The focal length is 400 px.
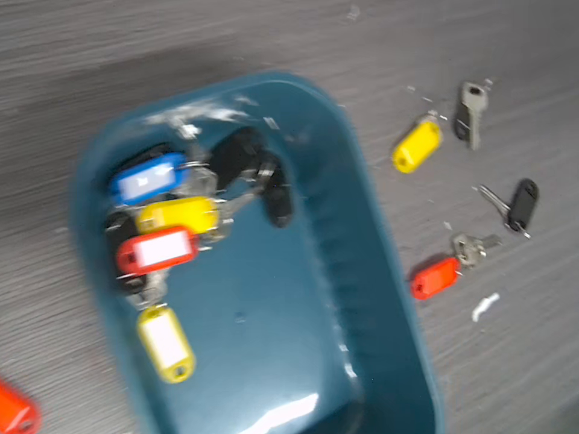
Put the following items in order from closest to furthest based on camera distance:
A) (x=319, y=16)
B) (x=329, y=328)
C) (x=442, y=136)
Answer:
1. (x=329, y=328)
2. (x=319, y=16)
3. (x=442, y=136)

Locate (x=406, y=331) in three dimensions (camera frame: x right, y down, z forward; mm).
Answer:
(66, 64, 251)

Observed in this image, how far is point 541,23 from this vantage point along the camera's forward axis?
453 mm

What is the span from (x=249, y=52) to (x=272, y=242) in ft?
0.42

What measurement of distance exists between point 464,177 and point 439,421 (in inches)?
7.89

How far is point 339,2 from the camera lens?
1.120ft

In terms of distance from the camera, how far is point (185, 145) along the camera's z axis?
0.828ft

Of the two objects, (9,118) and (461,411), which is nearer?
(9,118)

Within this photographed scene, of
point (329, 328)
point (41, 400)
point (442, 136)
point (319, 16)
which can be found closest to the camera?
point (41, 400)

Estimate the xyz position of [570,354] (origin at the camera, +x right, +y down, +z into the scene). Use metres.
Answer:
(0.247, 0.120, 0.412)

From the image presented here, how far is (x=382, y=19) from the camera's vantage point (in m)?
0.36

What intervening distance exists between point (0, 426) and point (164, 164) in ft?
0.55

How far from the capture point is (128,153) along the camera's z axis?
0.22 meters

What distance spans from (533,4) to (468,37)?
0.09 m

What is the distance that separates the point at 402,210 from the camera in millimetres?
343

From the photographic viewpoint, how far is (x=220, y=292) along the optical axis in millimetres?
261

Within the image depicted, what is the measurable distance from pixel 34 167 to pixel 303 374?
216mm

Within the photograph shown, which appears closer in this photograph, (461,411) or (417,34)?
(461,411)

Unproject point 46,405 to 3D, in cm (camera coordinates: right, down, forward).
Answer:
(-14.1, 10.2, 20.4)

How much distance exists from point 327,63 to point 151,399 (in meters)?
0.26

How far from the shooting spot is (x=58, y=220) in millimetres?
222

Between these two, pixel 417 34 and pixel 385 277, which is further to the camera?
pixel 417 34

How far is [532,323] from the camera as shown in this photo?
395 mm
